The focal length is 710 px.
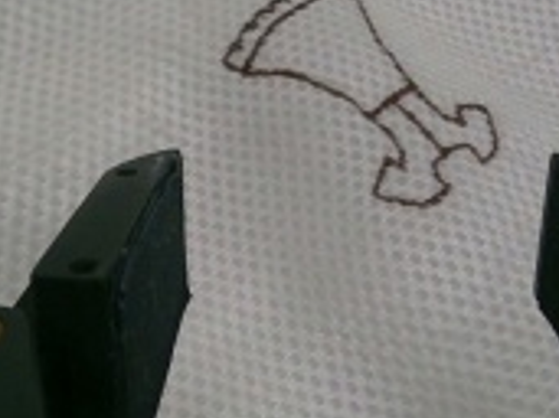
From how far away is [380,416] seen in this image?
0.571 ft

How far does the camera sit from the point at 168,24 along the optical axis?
0.202m

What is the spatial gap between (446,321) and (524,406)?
0.096 ft

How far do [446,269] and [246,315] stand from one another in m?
0.055

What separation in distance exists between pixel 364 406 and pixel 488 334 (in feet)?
0.128

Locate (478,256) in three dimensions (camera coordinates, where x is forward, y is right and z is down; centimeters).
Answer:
(19.2, 5.4, 1.3)

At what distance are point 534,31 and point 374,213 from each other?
0.094m

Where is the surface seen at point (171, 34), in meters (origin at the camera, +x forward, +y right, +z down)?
(0.201, -0.030, -0.050)

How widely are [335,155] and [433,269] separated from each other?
0.133 feet

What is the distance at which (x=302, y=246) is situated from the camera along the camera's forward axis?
0.186 meters

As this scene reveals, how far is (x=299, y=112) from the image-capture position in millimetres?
196

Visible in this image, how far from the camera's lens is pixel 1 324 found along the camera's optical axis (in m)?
0.074

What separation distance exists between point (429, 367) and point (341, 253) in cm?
3.7

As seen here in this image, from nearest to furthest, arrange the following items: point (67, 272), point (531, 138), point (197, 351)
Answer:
point (67, 272)
point (197, 351)
point (531, 138)

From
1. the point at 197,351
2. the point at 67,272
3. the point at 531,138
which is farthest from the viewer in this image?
the point at 531,138

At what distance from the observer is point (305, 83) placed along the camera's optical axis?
0.202 meters

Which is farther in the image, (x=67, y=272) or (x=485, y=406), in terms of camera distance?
(x=485, y=406)

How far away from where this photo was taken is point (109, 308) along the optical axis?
0.250 feet

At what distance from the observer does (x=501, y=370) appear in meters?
0.183

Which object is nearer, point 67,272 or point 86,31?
point 67,272

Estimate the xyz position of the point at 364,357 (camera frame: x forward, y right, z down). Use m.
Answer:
(0.179, 0.021, 0.037)

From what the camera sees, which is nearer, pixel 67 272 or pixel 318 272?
pixel 67 272

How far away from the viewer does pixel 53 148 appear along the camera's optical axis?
0.598ft
